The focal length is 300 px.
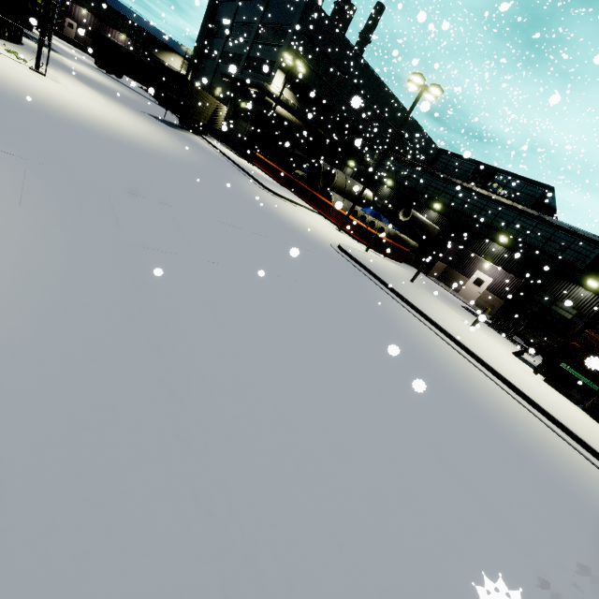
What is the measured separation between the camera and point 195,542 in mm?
2254

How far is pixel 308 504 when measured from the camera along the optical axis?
2965 mm

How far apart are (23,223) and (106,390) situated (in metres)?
3.36

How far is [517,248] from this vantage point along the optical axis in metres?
21.7

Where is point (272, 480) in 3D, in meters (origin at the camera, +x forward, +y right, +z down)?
(2.99, -0.27, 1.81)

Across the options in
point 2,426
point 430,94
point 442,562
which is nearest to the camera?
point 2,426

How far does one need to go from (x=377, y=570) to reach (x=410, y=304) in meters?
10.7

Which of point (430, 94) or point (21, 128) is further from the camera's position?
point (430, 94)

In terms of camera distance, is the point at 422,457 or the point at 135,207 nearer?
the point at 422,457

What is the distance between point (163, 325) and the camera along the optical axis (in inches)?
162

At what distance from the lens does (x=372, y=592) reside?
2580mm

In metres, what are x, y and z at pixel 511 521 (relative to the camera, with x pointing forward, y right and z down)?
(4.31, 3.05, 3.20)

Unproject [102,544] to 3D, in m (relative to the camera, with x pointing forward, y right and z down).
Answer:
(2.00, -1.32, 1.64)

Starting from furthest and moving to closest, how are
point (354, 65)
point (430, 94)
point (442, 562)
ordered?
point (354, 65)
point (430, 94)
point (442, 562)

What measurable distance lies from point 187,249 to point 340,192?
22.5m

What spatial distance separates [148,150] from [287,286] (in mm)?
10249

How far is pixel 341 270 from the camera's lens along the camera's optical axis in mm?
12125

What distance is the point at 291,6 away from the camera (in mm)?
28969

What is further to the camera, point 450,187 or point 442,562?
point 450,187

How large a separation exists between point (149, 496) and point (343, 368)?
12.6 feet

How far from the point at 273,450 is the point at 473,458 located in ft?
13.1

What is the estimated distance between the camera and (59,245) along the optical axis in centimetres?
441

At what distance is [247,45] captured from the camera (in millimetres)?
33969
